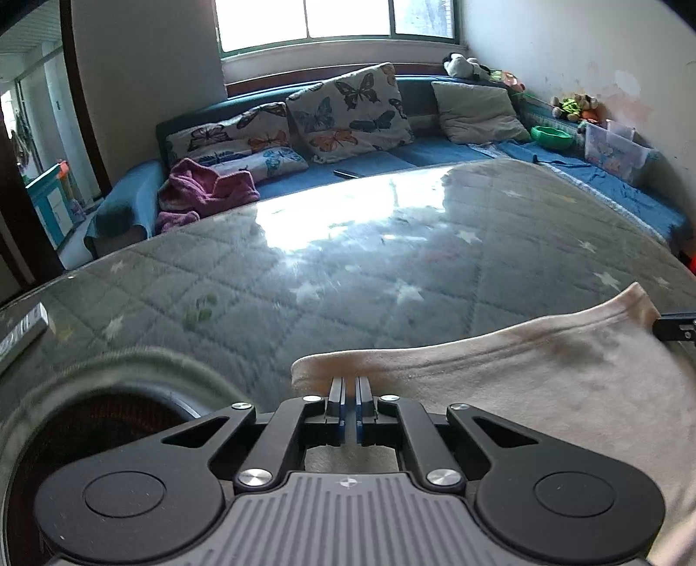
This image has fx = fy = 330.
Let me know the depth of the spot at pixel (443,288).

23.2 centimeters

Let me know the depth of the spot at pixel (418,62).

204.1 centimeters

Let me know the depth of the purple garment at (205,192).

107.6 centimeters

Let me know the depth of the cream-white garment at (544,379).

16.0 centimeters

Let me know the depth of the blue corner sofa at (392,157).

141.3 centimeters

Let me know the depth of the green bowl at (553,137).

139.3 centimeters

